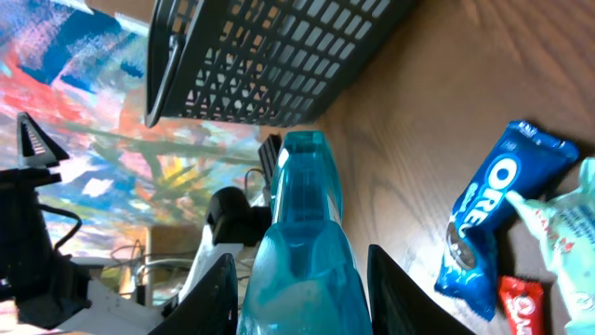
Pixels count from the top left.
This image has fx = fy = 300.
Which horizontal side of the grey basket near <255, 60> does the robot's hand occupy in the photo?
right

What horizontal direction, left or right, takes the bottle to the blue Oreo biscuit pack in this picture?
right

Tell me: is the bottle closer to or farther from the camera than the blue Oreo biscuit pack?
closer

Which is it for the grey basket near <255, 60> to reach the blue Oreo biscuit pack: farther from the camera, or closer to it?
closer

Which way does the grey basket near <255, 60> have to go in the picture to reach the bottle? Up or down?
down

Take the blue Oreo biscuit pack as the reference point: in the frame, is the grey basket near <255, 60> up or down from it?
up

